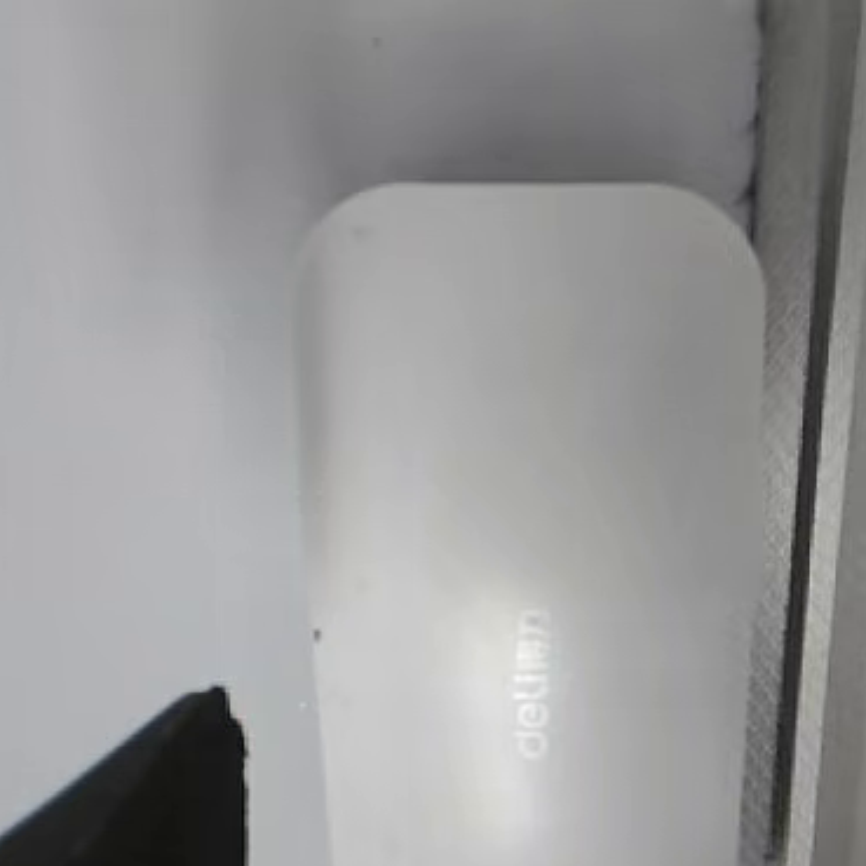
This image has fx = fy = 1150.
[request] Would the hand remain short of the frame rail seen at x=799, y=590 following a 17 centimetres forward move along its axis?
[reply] nope
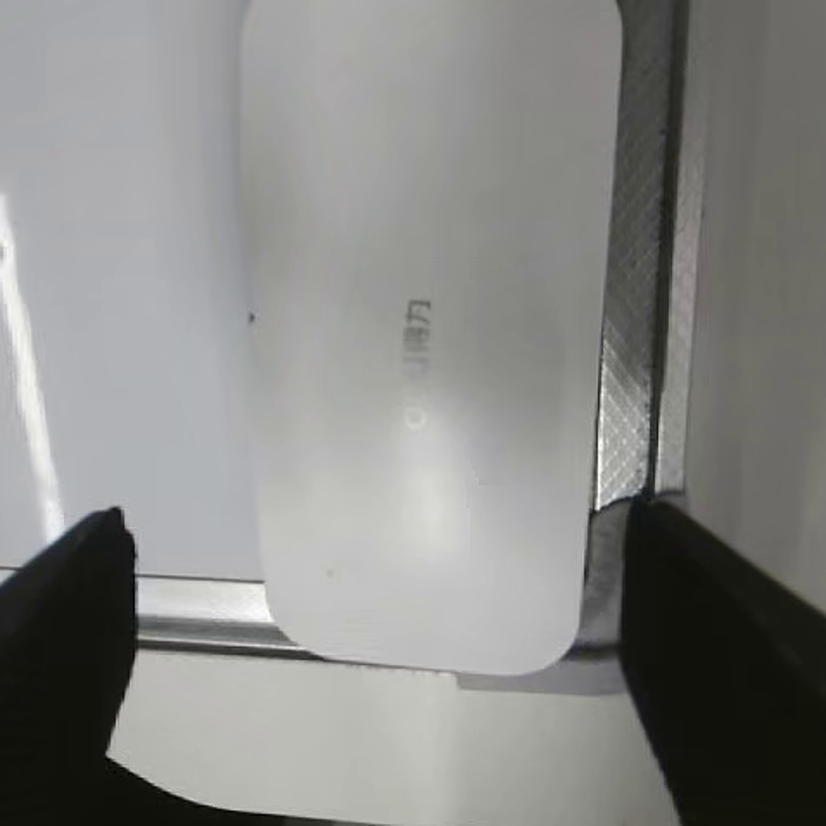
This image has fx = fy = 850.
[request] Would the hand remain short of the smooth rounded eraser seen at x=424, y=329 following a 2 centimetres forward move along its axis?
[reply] yep
